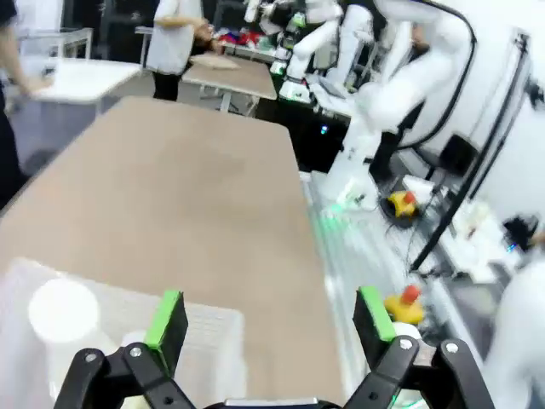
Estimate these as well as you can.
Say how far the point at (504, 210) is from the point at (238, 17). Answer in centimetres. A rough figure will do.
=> 451 cm
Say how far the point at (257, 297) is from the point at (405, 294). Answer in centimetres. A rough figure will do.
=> 37 cm
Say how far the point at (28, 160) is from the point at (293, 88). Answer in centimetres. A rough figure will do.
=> 168 cm
